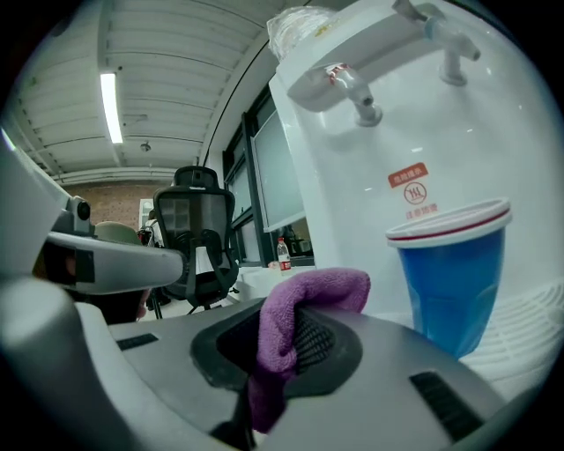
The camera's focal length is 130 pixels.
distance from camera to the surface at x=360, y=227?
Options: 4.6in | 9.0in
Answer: 4.6in
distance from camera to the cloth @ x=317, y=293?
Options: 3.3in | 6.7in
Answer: 3.3in
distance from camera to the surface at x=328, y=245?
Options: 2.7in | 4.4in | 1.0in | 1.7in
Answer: 4.4in
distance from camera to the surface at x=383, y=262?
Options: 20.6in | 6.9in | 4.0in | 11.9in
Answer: 4.0in
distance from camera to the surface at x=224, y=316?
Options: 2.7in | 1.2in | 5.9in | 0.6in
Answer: 2.7in
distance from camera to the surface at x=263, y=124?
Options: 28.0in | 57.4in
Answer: 57.4in
